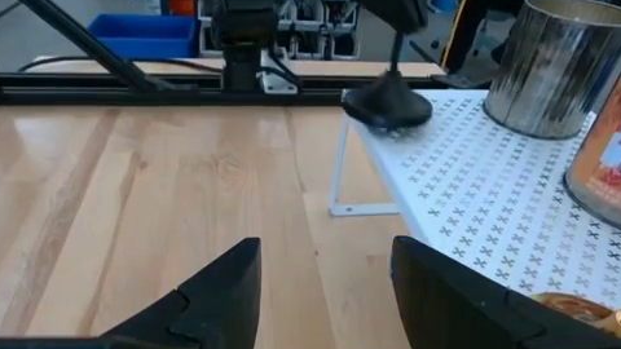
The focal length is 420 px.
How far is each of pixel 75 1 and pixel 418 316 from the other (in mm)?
4093

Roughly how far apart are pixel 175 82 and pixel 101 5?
130.93 inches

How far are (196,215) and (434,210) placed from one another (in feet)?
0.846

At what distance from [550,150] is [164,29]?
2.295m

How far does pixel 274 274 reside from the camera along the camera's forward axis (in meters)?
0.371

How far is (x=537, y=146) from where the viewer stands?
323mm

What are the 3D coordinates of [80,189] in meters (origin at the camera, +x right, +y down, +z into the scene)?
(-0.250, 0.016, 0.438)

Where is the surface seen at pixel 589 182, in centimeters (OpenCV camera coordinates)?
(16.7, 0.5, 25.9)

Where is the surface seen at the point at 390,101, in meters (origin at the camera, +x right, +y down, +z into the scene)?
(0.057, -0.053, 0.308)

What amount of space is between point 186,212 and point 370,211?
7.64 inches

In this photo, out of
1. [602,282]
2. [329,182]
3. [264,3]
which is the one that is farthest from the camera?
[264,3]

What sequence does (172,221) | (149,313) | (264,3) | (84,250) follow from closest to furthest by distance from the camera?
(149,313), (84,250), (172,221), (264,3)

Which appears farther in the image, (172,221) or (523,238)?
(172,221)

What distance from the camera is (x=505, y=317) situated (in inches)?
2.57

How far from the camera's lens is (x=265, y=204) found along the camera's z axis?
1.466 feet

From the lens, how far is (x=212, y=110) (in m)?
0.608

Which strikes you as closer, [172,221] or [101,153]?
[172,221]

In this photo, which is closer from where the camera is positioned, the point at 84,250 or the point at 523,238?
the point at 523,238

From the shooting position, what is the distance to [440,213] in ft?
0.813

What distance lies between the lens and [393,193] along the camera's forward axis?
10.68 inches

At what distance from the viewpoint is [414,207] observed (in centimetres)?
25.0

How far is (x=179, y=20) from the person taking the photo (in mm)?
2238
